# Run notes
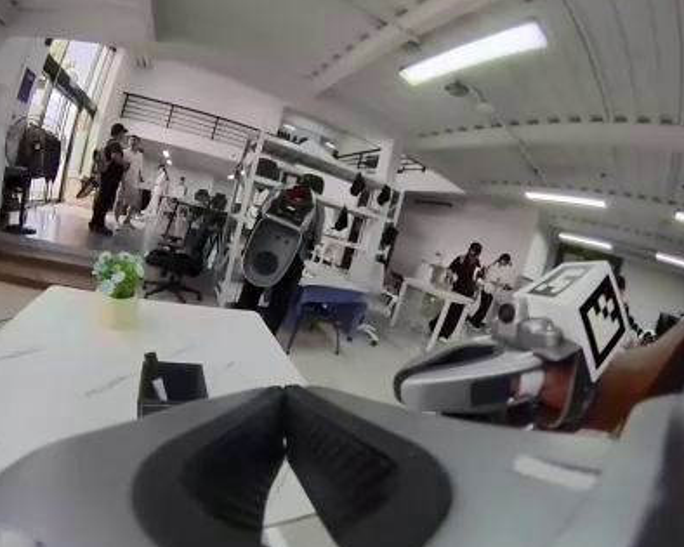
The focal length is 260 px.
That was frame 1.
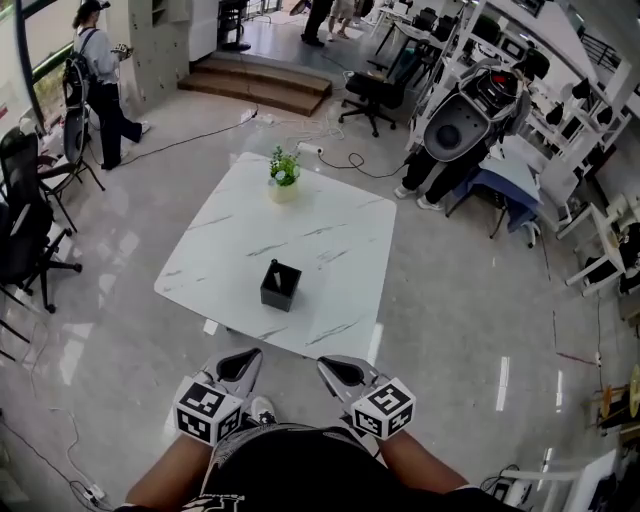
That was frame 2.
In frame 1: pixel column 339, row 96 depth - 10.1 feet
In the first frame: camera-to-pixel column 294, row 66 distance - 8.4 feet
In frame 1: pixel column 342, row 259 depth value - 19.0 feet
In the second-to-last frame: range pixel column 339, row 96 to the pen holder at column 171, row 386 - 12.3 feet
